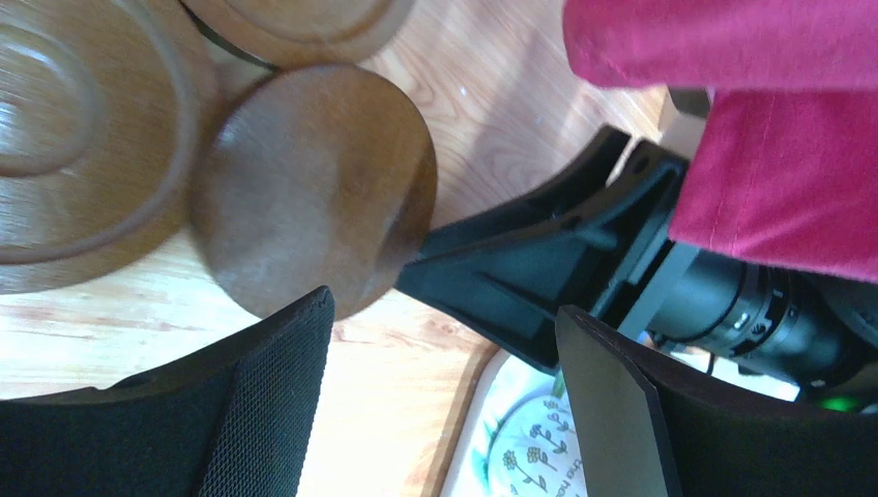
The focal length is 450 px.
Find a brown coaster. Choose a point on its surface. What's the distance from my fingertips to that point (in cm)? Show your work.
Where the fingertips would meet: pixel (444, 308), depth ≈ 14.9 cm
Brown coaster: pixel (315, 176), depth ≈ 17.9 cm
Ahead = object depth - fingertip depth = 17.9 - 14.9 = 3.0 cm
Right of the fingertips ≈ -5.2 cm
Down from the fingertips ≈ -4.9 cm
Straight-line distance = √(ahead² + right² + down²) = √(3.0² + (-5.2)² + (-4.9)²) = 7.7 cm
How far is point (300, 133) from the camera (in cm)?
17.0
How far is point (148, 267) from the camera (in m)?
0.161
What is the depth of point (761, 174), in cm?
13.1
